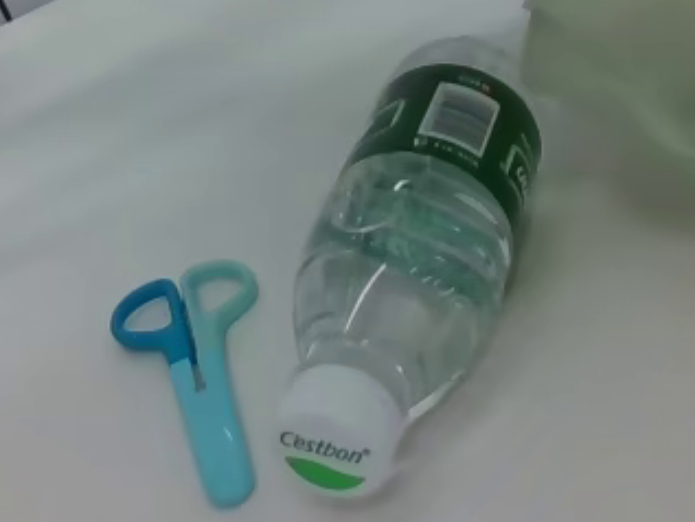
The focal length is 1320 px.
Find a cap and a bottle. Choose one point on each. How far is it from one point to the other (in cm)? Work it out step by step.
Cap: at (340, 420), depth ≈ 33.1 cm
Bottle: at (413, 244), depth ≈ 37.4 cm
Offset across the image ≈ 4.5 cm
Depth offset = 37.4 − 33.1 = 4.3 cm
Total distance = √(offset across the image² + depth offset²) = √(4.5² + 4.3²) = 6.2 cm
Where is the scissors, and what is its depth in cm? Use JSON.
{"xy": [194, 336], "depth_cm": 44.4}
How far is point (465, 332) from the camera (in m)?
0.374
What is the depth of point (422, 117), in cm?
41.1
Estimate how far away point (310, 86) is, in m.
0.602
